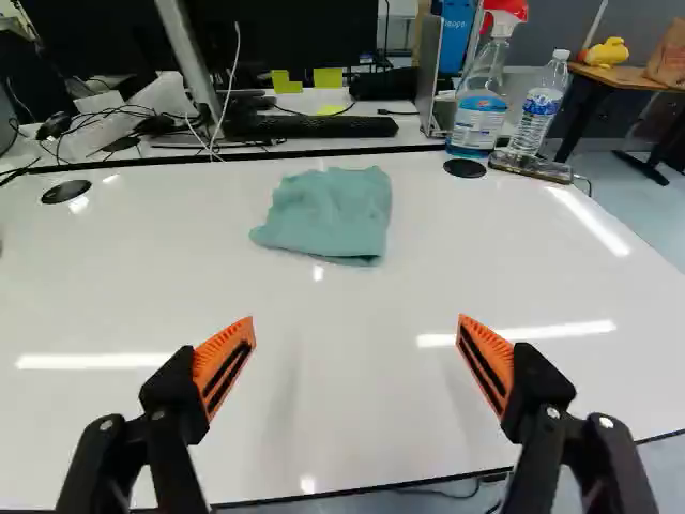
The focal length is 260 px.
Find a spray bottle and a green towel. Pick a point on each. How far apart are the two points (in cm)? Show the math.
Spray bottle: at (482, 106), depth ~ 51.6 cm
Green towel: at (329, 214), depth ~ 39.9 cm
Difference across the image ~ 38.9 cm
Depth difference = 51.6 - 39.9 = 11.7 cm
Straight-line distance = sqrt(difference across the image**2 + depth difference**2) = sqrt(38.9**2 + 11.7**2) = 40.6 cm
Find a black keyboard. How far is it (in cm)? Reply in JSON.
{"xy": [250, 127], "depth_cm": 63.8}
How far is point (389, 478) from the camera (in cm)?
19.2
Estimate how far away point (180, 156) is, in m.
0.589
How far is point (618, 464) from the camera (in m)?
0.084
